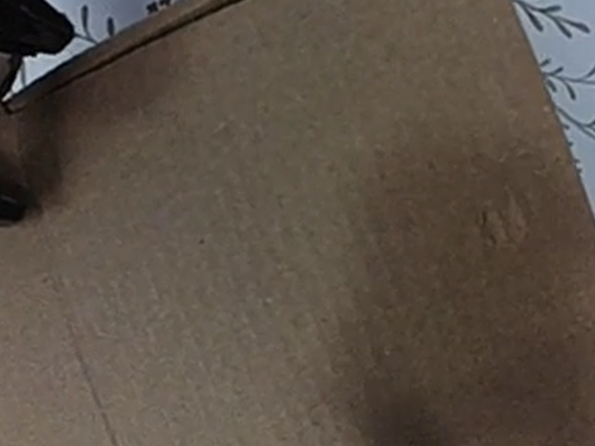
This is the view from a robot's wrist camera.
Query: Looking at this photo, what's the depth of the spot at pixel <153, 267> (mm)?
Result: 131
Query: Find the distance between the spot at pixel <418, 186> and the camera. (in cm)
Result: 11.5
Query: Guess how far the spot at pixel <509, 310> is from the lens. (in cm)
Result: 11.3
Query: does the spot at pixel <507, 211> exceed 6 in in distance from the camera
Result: no
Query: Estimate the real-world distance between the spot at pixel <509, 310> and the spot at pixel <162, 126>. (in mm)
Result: 70
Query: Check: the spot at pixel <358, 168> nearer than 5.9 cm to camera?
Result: no
